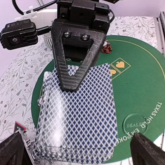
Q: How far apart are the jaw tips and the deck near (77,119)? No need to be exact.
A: approximately 2 cm
